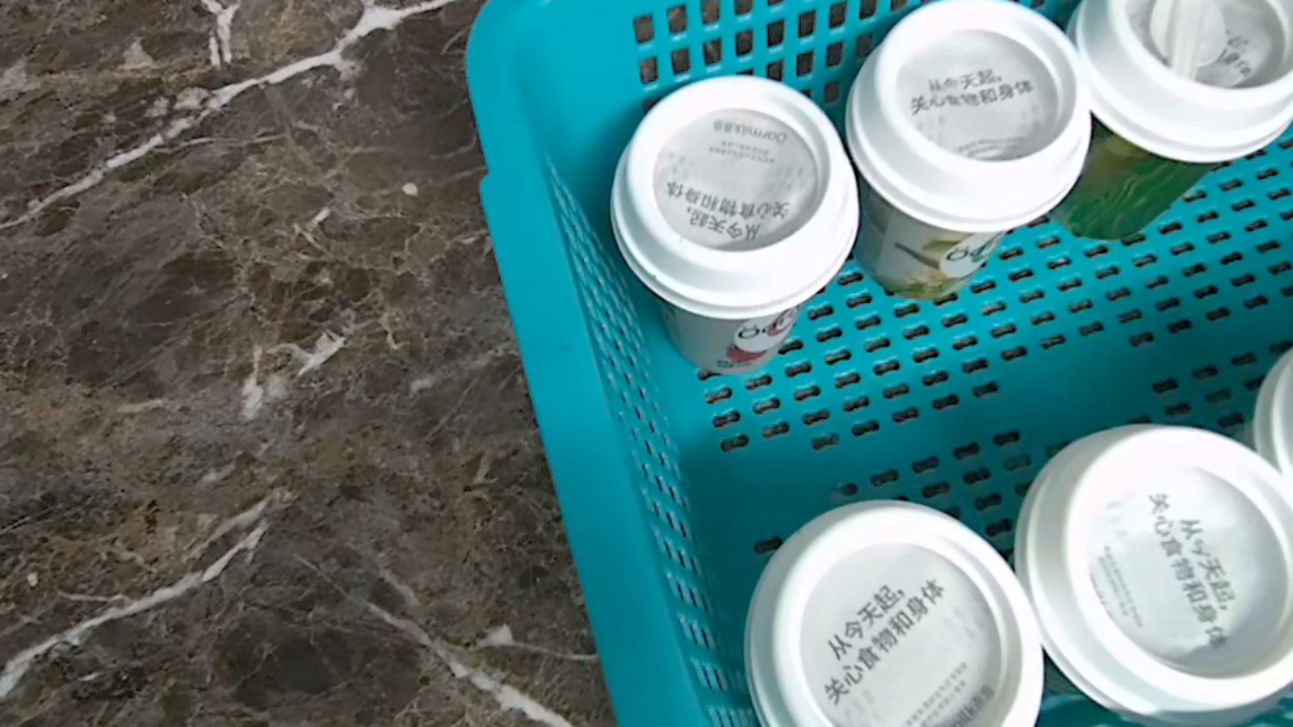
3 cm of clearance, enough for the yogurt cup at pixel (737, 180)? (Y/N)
N

